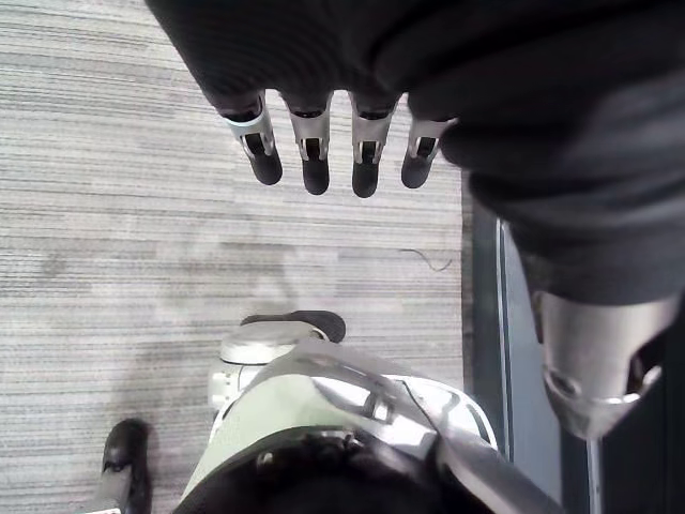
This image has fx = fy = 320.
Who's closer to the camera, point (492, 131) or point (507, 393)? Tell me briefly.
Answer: Closer: point (492, 131)
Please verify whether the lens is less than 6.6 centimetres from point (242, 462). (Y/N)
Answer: N
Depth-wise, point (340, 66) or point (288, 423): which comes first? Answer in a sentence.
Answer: It's point (340, 66).
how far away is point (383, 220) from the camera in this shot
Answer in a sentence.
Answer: Point (383, 220) sits about 62.5 centimetres away.
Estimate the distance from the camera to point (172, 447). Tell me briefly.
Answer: Somewhere near 52.1 centimetres.
